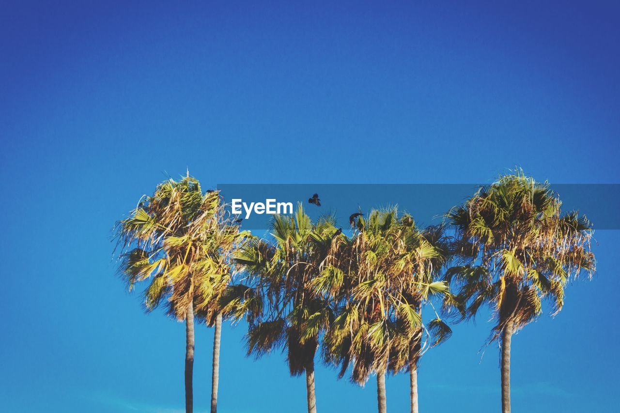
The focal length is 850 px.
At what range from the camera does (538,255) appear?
1030 inches

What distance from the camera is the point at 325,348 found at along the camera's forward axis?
26469mm

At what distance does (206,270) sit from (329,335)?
543 centimetres

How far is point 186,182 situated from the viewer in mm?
30562

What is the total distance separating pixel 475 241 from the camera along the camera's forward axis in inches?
1061

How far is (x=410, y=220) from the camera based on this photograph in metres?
28.8

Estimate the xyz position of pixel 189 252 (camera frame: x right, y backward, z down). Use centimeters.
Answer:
(-422, -2966, 161)

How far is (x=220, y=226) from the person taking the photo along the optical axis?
30484 mm

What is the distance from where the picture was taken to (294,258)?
2805 centimetres

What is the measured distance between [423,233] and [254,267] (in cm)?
573

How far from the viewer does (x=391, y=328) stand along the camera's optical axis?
85.5 feet

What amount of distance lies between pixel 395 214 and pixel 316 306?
12.9ft

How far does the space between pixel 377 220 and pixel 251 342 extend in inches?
223

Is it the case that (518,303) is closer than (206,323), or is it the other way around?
(518,303)

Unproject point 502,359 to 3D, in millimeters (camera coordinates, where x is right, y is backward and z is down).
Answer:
(5842, -25844, 4641)

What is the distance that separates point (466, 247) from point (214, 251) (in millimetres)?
8842

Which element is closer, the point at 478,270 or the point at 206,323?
the point at 478,270

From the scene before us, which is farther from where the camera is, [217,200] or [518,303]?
[217,200]

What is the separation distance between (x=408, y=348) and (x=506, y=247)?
4367 millimetres

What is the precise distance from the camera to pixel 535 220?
26.3 metres

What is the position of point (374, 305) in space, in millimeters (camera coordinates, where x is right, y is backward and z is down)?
(1990, -26344, 3079)
